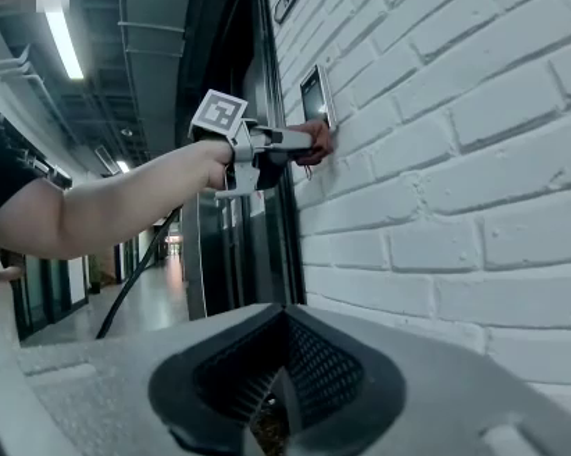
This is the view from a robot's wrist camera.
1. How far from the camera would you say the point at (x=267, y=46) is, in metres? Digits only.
0.524
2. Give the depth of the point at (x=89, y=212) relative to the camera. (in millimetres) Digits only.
211
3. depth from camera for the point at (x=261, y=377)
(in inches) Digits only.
3.8
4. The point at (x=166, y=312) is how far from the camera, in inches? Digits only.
123.9
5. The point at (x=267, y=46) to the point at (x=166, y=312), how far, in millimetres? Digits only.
3804
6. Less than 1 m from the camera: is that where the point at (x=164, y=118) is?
nope
